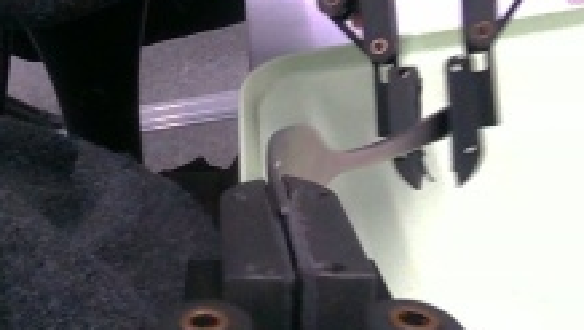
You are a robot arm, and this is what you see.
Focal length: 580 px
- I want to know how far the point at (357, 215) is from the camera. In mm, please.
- approximately 272 mm
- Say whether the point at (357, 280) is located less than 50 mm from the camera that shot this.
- no
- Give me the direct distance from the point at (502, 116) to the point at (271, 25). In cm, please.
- approximately 16.5 cm
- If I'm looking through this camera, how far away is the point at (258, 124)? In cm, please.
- approximately 32.6 cm
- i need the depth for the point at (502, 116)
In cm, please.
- approximately 30.7 cm
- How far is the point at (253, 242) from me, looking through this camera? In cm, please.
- approximately 9.0 cm
